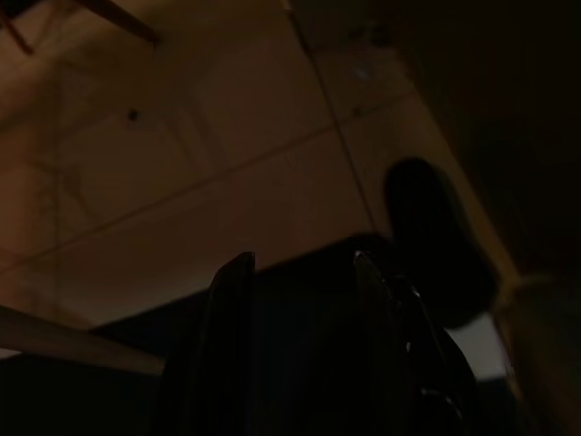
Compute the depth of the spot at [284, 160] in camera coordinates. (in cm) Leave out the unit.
64
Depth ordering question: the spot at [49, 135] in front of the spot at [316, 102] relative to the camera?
no
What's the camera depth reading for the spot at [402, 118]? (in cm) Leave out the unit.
59
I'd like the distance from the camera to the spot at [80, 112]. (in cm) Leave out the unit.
89
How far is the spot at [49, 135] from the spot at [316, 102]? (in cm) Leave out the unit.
64
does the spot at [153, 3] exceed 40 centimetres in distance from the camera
yes
